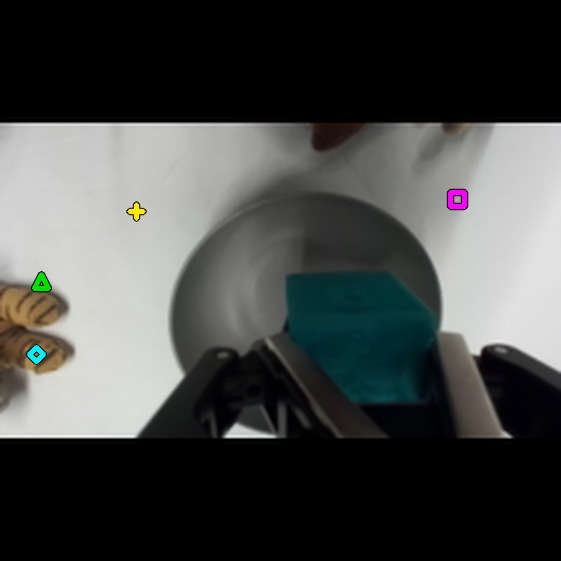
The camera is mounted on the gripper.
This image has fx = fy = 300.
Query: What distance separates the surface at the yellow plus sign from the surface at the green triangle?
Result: ~98 mm
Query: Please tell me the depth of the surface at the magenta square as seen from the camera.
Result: ~226 mm
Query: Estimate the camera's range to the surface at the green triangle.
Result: ~239 mm
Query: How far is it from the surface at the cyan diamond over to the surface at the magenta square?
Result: ~342 mm
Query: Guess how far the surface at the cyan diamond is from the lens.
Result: ~234 mm
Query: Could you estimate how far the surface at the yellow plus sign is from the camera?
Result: ~224 mm
